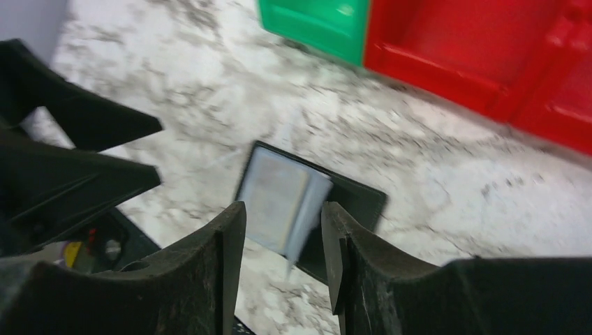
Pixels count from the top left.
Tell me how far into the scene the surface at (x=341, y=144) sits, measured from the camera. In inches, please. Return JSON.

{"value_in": 11.8}

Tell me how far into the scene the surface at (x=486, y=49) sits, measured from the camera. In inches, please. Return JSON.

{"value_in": 9.7}

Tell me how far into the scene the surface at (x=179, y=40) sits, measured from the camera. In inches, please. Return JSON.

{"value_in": 16.0}

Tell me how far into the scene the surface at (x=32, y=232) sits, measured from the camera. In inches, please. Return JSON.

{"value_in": 6.9}

